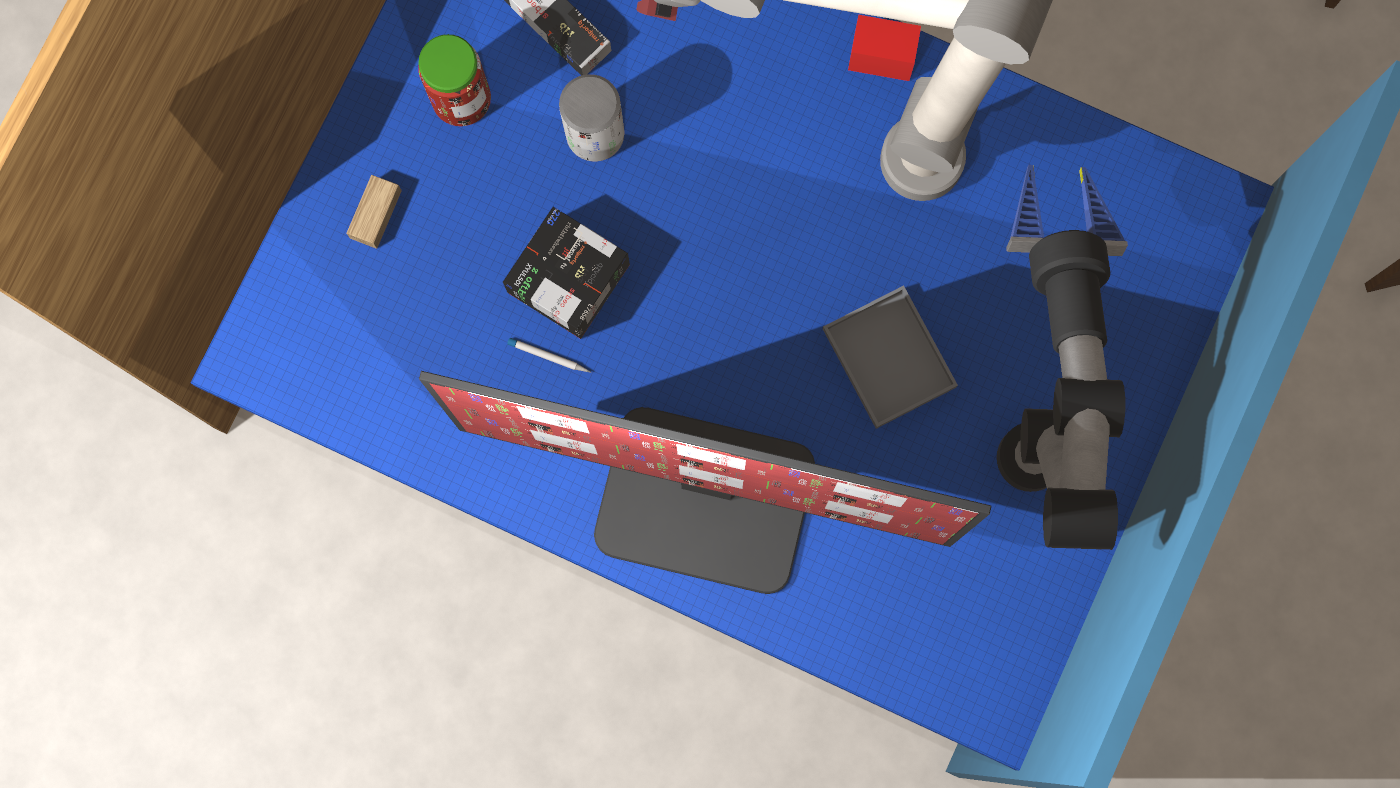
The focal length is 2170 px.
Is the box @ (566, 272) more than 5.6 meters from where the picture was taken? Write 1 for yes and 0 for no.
0

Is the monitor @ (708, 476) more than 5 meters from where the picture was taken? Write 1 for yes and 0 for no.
0

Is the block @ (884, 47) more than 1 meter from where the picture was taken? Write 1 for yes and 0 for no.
1

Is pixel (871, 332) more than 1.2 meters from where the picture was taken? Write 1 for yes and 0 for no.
1

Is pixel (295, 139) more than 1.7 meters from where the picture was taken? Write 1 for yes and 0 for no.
1

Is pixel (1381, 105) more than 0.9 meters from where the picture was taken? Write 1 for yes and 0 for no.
1

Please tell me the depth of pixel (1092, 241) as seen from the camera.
2.18 meters

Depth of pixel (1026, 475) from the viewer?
2.36 meters

